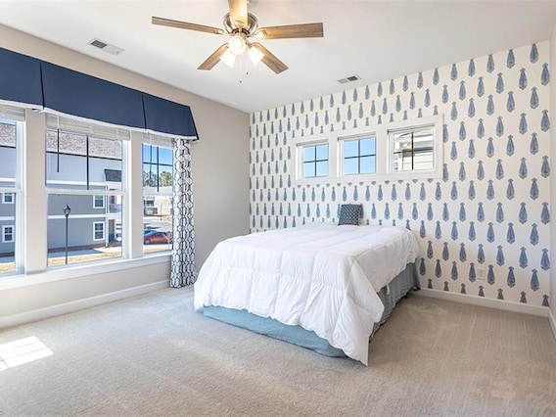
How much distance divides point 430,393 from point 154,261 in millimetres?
3382

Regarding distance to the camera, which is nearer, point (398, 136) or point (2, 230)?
point (2, 230)

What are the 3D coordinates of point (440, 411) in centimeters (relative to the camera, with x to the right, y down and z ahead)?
(87, 109, 159)

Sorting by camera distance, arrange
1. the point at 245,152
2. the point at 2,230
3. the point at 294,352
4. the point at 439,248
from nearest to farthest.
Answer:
the point at 294,352
the point at 2,230
the point at 439,248
the point at 245,152

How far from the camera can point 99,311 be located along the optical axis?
3.14m

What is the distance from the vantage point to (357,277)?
2.13 metres

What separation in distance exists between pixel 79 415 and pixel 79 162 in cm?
266

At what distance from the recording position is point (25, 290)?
9.43 feet

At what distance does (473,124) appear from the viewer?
131 inches

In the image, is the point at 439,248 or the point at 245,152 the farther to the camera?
the point at 245,152

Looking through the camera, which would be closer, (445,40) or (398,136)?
(445,40)

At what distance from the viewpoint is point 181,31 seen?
2774 mm

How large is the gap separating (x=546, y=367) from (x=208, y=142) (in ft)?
14.6

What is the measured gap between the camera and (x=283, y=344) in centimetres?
240

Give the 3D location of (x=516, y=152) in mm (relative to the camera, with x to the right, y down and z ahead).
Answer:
(2504, -591, 3081)

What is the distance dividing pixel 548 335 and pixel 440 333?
0.90 m

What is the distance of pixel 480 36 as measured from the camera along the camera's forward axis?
2850 mm

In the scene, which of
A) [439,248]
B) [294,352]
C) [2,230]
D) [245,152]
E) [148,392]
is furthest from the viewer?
[245,152]

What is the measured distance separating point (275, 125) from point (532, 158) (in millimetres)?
3449

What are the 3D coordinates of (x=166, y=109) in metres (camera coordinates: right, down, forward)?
(-1.46, -1.31, 3.93)

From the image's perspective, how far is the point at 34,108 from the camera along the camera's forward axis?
2831 millimetres

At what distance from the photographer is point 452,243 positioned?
345cm

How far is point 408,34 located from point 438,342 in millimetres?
2772
